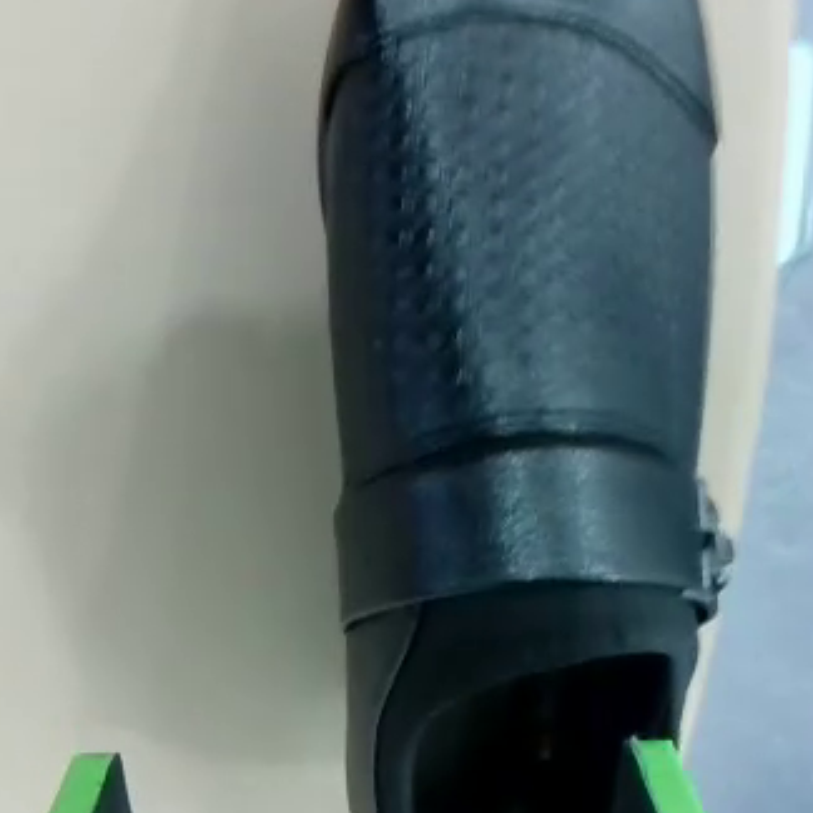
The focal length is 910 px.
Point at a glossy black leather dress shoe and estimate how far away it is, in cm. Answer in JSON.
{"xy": [520, 131], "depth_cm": 14.7}
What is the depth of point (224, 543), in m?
0.24
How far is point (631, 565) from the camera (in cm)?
14.1
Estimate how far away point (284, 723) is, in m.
0.27
